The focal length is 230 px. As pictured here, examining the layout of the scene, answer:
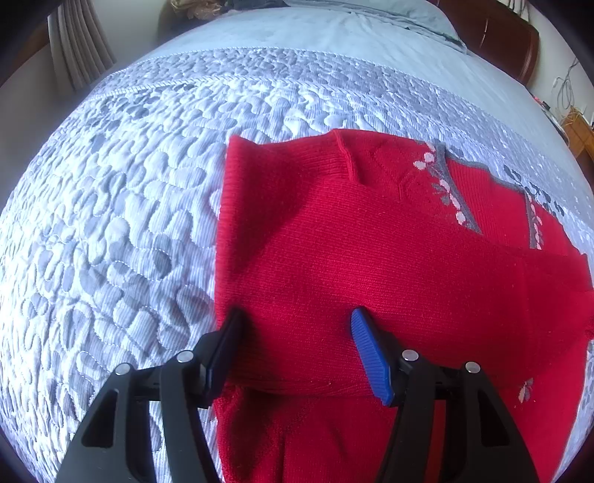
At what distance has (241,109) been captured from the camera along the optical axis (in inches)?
7.00

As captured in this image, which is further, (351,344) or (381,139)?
(381,139)

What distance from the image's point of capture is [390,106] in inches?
8.08

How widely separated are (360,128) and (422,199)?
0.088m

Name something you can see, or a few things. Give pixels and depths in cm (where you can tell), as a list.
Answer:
- quilted bedspread [111, 223]: 12.2 cm
- wooden headboard [501, 37]
- red sweater [371, 260]: 11.5 cm

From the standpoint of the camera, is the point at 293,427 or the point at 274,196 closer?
the point at 293,427

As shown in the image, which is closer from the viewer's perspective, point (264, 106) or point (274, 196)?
point (274, 196)

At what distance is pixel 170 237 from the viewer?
12.2 cm

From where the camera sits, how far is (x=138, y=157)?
14.8 centimetres

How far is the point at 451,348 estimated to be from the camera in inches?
3.90

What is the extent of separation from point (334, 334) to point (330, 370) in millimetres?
18

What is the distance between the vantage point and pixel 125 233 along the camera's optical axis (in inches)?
4.72

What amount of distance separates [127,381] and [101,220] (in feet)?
0.426

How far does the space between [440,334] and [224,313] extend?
0.116 meters

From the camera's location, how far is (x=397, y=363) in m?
0.070

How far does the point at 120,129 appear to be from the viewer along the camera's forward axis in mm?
166

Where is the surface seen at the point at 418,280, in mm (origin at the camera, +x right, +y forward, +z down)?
(67, 112, 15)

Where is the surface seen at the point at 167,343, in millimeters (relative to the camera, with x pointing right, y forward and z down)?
(-67, 98, 47)
